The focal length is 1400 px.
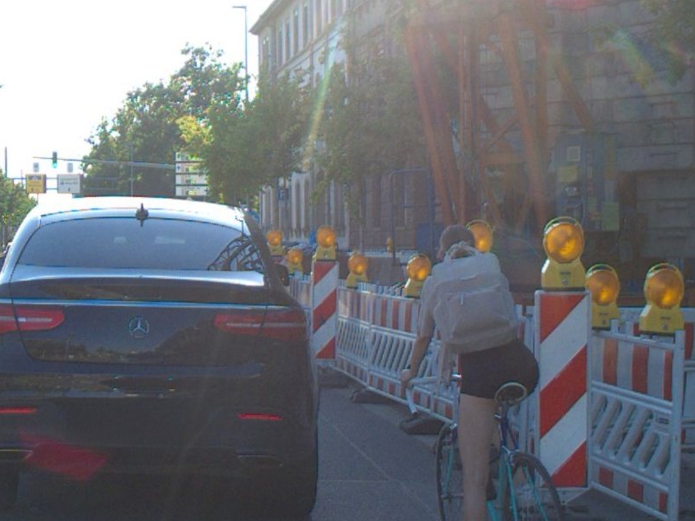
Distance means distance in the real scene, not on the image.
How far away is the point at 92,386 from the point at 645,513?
3284mm

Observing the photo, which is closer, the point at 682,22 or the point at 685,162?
the point at 682,22

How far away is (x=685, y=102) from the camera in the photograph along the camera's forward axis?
656 inches

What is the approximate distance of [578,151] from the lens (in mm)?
15447

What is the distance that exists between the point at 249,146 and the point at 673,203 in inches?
1092

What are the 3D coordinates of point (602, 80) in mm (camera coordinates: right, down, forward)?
(3044, -2077, 17410)

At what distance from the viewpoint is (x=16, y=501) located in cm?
748

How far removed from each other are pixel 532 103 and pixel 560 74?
524mm

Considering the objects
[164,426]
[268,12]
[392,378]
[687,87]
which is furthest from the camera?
[268,12]

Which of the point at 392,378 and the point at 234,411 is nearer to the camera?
the point at 234,411

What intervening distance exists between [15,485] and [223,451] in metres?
1.29

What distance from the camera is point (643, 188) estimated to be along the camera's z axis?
17.2 meters

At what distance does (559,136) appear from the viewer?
1556cm

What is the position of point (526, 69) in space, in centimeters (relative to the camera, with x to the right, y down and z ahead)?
(187, -194, 1516)

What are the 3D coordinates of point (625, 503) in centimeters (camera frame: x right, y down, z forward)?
(165, 139, 874)

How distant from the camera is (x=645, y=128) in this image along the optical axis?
55.3ft

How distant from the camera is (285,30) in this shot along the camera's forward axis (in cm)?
6665

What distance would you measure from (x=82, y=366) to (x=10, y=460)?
58cm

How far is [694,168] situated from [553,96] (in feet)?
6.23

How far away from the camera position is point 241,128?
43538 millimetres

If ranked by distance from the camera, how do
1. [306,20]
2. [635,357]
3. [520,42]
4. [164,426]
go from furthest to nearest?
1. [306,20]
2. [520,42]
3. [635,357]
4. [164,426]

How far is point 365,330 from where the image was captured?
1484 centimetres

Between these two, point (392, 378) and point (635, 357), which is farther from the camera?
point (392, 378)
